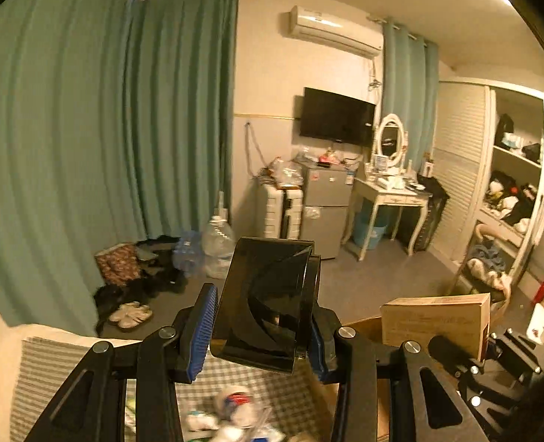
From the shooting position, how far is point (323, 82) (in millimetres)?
1694

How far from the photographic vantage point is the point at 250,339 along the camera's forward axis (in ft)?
0.301

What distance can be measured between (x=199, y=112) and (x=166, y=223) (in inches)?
41.16

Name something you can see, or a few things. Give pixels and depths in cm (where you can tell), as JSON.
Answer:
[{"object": "checked cloth", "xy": [60, 363]}, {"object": "dressing table", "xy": [391, 196], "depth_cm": 173.9}, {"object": "dark smoked-plastic box", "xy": [268, 304], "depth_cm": 9.8}, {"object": "small fridge", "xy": [326, 207], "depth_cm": 173.1}]

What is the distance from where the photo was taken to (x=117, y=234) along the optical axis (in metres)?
1.538

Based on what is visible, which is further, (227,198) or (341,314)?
(227,198)

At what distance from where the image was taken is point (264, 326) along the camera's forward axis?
93 mm

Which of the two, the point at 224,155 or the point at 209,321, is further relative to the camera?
the point at 224,155

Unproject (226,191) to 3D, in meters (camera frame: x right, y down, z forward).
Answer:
(-0.390, -0.252, 1.947)

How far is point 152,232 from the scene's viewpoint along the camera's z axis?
194.3cm

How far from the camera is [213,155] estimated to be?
5.974 ft

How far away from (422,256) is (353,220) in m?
0.939

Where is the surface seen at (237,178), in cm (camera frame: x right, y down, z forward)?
(-29.1, -35.8, 191.1)

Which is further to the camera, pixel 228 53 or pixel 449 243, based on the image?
pixel 449 243

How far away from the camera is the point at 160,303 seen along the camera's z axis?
1.307 meters

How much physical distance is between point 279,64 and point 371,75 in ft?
3.003

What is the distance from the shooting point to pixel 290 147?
1.884m

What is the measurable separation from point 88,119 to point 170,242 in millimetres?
1362
